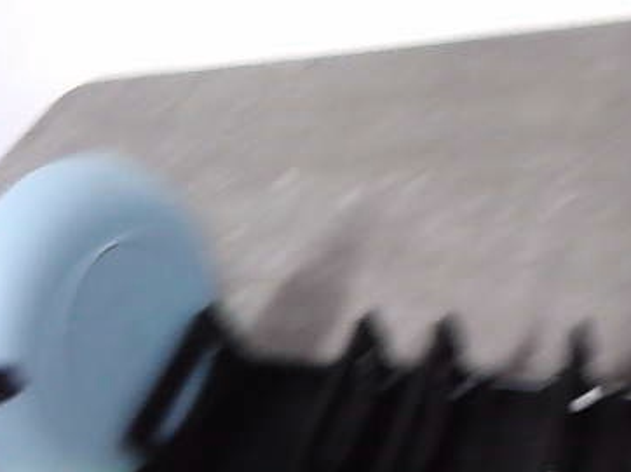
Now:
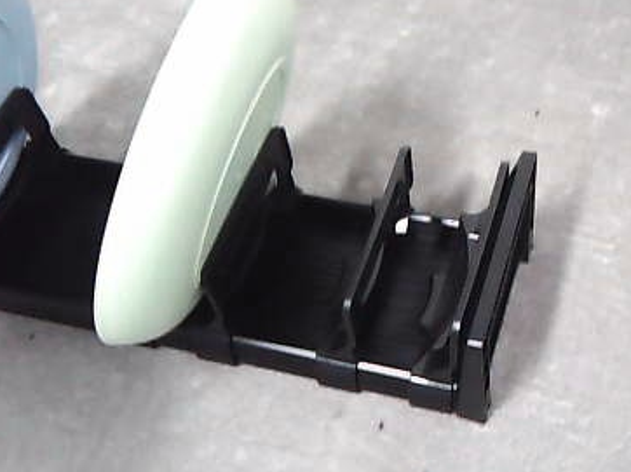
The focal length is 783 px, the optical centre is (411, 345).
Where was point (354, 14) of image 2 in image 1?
[512, 191]
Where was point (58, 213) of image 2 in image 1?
[246, 418]
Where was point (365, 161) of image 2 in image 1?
[539, 334]
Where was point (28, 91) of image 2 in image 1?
[217, 309]
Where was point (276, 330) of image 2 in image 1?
out of view
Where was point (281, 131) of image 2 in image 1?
[455, 321]
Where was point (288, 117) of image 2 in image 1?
[456, 299]
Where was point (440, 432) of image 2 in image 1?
out of view
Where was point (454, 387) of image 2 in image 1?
out of view
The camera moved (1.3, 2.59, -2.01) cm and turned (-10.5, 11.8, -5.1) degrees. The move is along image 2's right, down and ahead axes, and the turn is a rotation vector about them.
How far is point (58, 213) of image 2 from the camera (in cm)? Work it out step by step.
Match in image 1: (246, 418)
Lens distortion: small
Without the rotation = (246, 418) rotated by (10.5, -11.8, 5.1) degrees = (67, 250)
Disparity in y = 250 − 213 = 37 px
Pixels from centre = 250 − 345 = -95 px
Depth = (focal length × move down − pixels from centre × move ahead) / disparity = (783 × 2.59 − (-95) × (-2.01)) / 37 = (2027.97 − 190.95) / 37 = 1837.02 / 37 = 49.6 cm
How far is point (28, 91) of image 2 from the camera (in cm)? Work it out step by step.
Match in image 1: (217, 309)
Lens distortion: small
Without the rotation = (217, 309) rotated by (10.5, -11.8, 5.1) degrees = (36, 126)
Disparity in y = 126 − 91 = 35 px
Pixels from centre = 126 − 345 = -219 px
Depth = (focal length × move down − pixels from centre × move ahead) / disparity = (783 × 2.59 − (-219) × (-2.01)) / 35 = (2027.97 − 440.19) / 35 = 1587.78 / 35 = 45.4 cm
